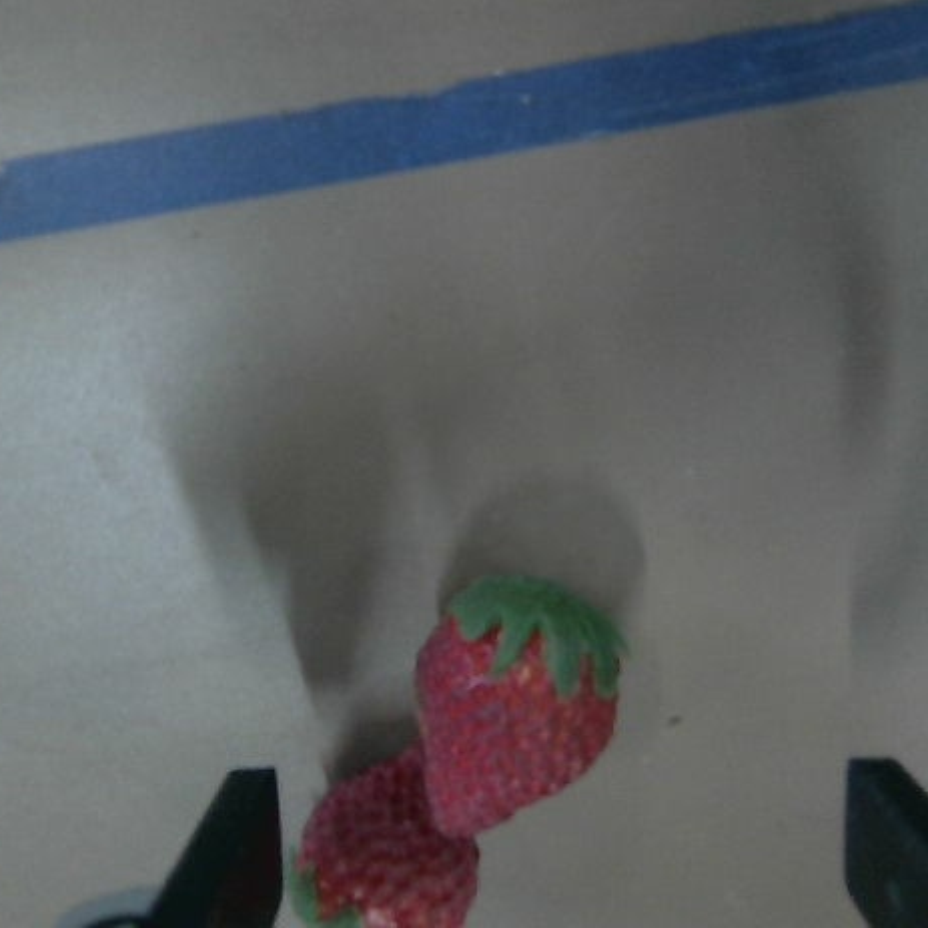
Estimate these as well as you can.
Teleop here, how wide is the strawberry at (x=516, y=672) so I can set the jaws (cm)? No need to be exact. Number only. -> 3
Give me the range from the camera to the strawberry at (x=516, y=672). Report lengths in cm. No need to be exact. Number only. -> 13
